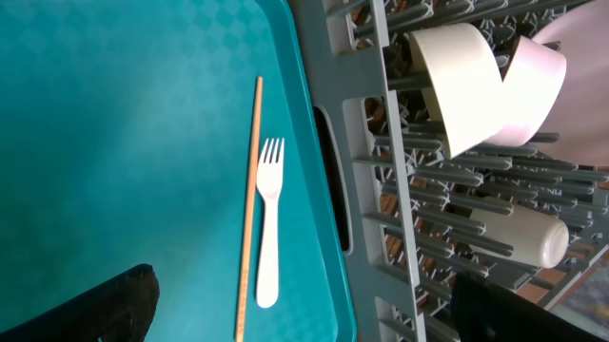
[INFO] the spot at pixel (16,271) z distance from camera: 202 mm.
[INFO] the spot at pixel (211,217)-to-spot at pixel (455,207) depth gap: 143 mm.
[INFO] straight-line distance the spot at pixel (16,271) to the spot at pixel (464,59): 343 mm.
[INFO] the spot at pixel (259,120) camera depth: 267 mm.
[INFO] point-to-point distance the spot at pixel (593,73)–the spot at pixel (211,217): 452 mm.
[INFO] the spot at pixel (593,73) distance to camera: 357 mm.
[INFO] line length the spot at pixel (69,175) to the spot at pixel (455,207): 409 mm.
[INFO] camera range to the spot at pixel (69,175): 209 mm.
